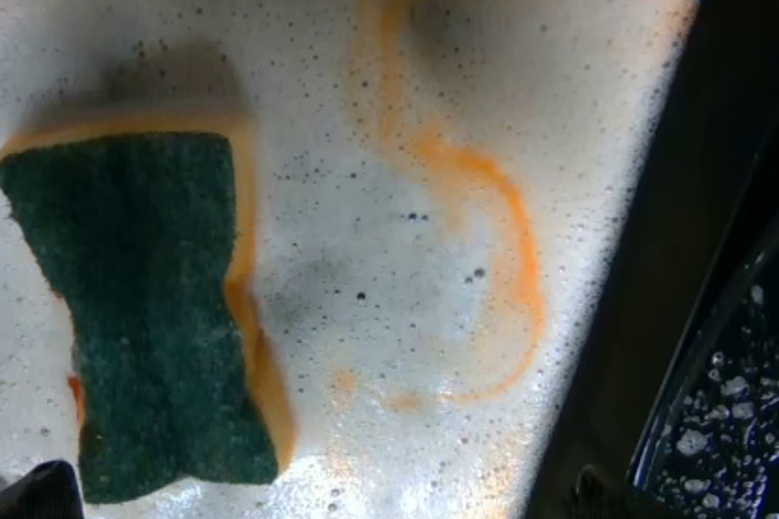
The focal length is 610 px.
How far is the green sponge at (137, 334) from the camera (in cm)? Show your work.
Physical size ~ 8.3 cm
Edges: (109, 137), (160, 487)
Size in the image = sqrt((160 - 109)**2 + (487 - 137)**2) = 354 px
Distance = focal length * physical size / size in the image = 610 * 8.3 / 354 = 14.3 cm
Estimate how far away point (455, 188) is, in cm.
16.3
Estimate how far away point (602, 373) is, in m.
0.18
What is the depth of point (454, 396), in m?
0.18
